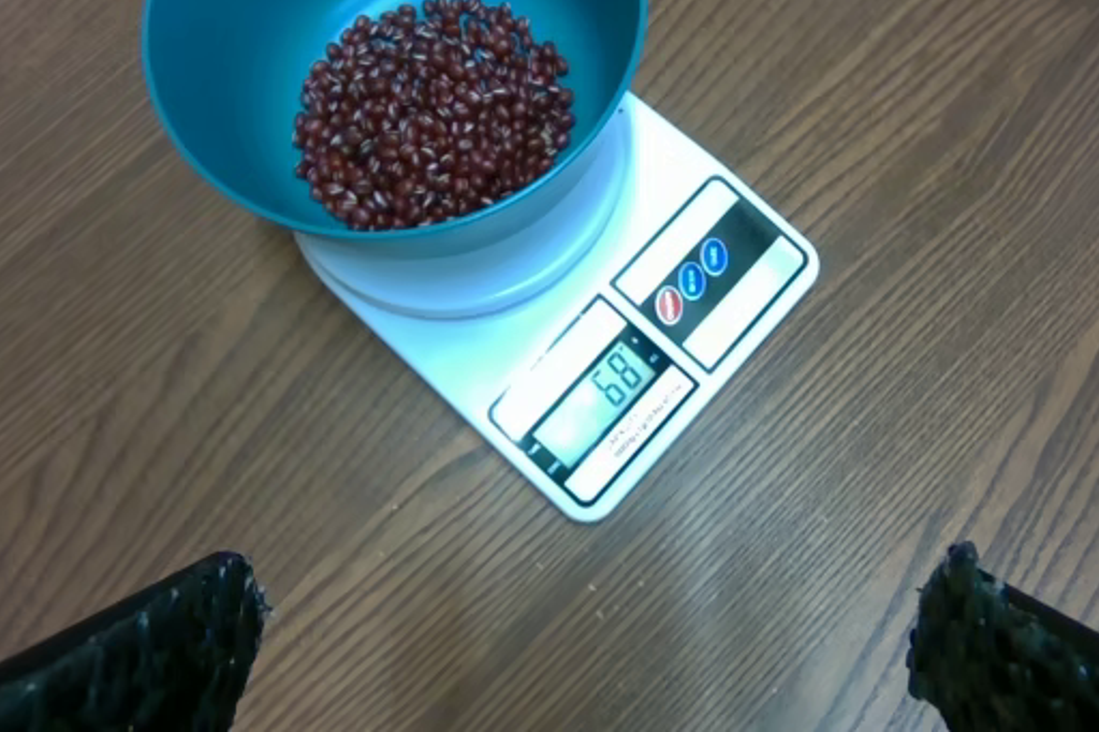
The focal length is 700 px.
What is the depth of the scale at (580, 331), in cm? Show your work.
Physical size ≈ 14.9 cm
Edges: (438, 390), (681, 136)
Size in the image = √((681 − 438)² + (390 − 136)²) = 352 px
Depth = focal length × physical size / size in the image = 700 × 14.9 / 352 = 29.6 cm
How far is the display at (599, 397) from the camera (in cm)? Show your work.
Physical size ≈ 5.1 cm
Edges: (550, 452), (637, 357)
Size in the image = √((637 − 550)² + (452 − 357)²) = 129 px
Depth = focal length × physical size / size in the image = 700 × 5.1 / 129 = 27.7 cm
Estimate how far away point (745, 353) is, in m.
0.286
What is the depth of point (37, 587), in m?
0.283
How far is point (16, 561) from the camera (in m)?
0.286
